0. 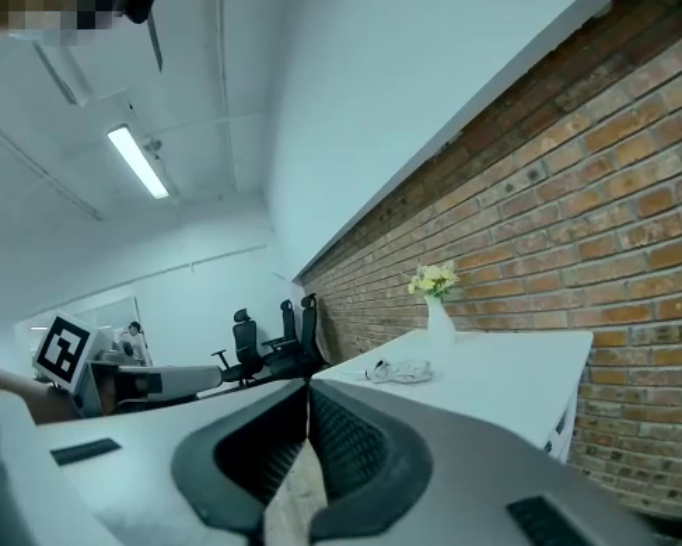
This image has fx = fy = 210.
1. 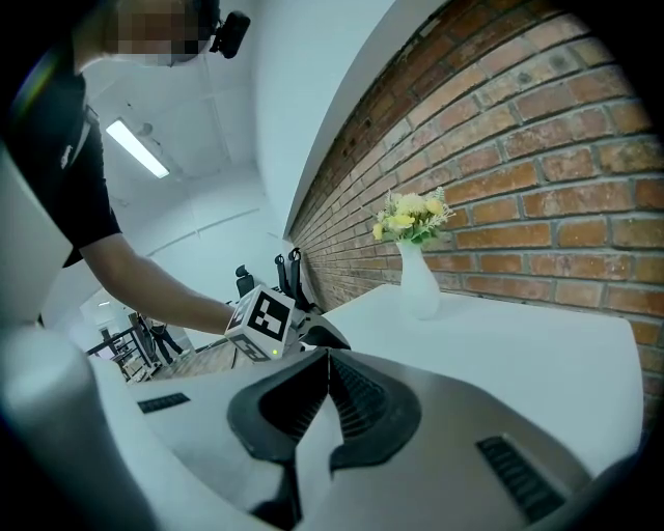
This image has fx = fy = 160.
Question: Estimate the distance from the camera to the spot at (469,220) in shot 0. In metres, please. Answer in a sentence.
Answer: The depth is 0.69 m.

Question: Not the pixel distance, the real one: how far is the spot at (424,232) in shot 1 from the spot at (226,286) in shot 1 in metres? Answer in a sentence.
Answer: The distance is about 2.84 m.

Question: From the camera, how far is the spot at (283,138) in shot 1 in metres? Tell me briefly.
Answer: Maybe 0.78 m.

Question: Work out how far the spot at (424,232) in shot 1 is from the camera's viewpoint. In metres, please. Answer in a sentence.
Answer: It's 0.29 m away.

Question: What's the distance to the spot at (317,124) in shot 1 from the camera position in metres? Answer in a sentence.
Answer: The depth is 0.45 m.

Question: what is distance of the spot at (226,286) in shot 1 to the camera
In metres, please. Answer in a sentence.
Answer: Its depth is about 2.32 m.

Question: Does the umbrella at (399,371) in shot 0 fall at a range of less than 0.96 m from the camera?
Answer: yes

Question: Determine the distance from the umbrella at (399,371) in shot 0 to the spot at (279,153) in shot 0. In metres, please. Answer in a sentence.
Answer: The distance is about 2.10 m.

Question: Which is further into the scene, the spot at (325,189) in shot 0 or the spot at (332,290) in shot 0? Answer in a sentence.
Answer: The spot at (332,290) in shot 0 is the more distant one.

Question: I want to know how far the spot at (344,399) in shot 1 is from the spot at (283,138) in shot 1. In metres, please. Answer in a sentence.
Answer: I'd say 1.17 m.

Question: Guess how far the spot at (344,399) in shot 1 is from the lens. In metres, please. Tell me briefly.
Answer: 0.08 m.

